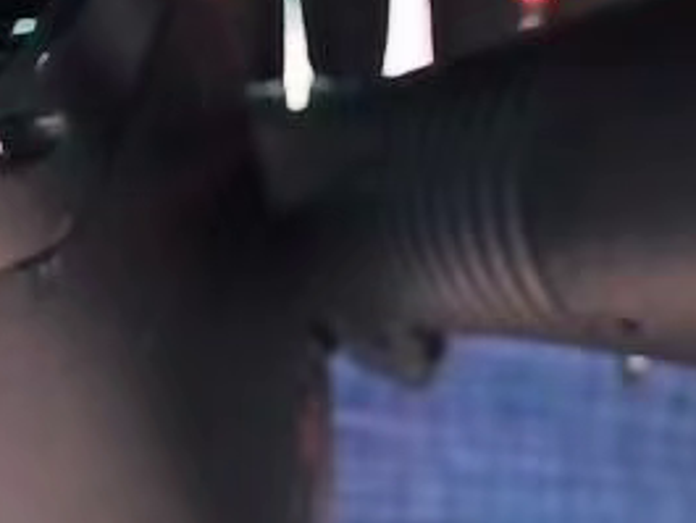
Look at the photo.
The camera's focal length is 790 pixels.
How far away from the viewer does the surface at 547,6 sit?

~101 millimetres

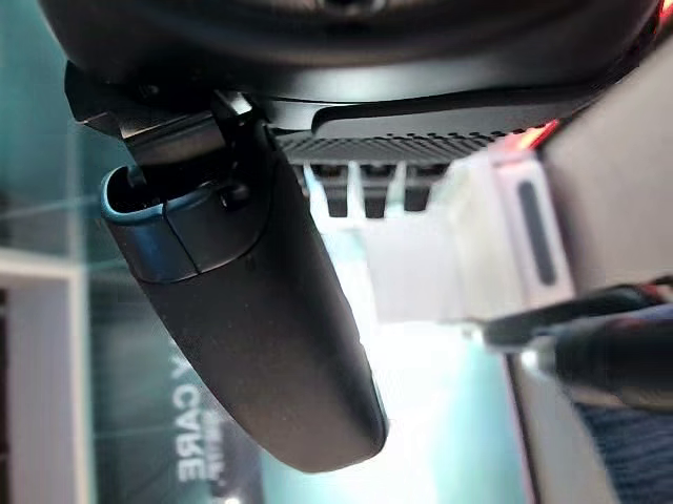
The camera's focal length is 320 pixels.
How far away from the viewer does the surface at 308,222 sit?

~66 millimetres

